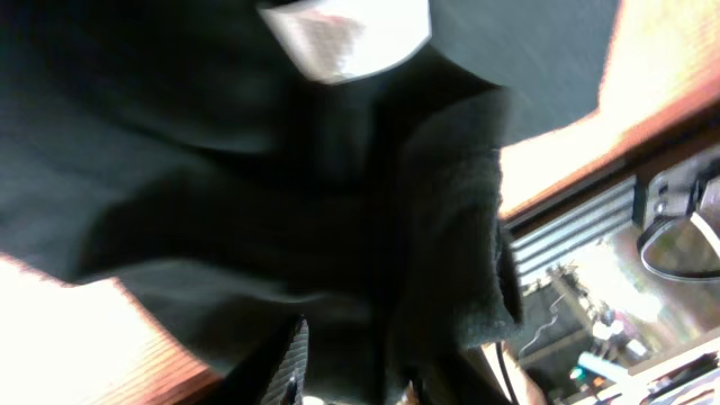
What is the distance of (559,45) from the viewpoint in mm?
157

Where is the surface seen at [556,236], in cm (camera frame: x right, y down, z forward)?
(13.4, 2.3, 24.9)

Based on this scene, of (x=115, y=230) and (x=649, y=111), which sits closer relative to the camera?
(x=115, y=230)

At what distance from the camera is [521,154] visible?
207 millimetres

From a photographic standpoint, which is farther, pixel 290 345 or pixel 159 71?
pixel 159 71

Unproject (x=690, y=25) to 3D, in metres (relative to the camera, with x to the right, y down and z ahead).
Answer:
(0.160, -0.087, 0.176)

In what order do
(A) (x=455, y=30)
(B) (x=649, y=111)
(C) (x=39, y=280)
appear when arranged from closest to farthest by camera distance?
(A) (x=455, y=30), (C) (x=39, y=280), (B) (x=649, y=111)

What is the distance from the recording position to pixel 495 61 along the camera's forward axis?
0.150 m

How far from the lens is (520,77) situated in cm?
16.1

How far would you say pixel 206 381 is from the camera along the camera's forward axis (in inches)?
11.67

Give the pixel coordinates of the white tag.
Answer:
(343, 35)

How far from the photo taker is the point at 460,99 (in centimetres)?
14.9

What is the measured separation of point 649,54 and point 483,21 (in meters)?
0.109

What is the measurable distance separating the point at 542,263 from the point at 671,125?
11.8cm

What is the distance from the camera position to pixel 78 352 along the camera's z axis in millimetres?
226

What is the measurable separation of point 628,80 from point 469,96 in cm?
10.6

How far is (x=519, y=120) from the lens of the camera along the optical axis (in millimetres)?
180

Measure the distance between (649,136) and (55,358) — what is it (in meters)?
0.394
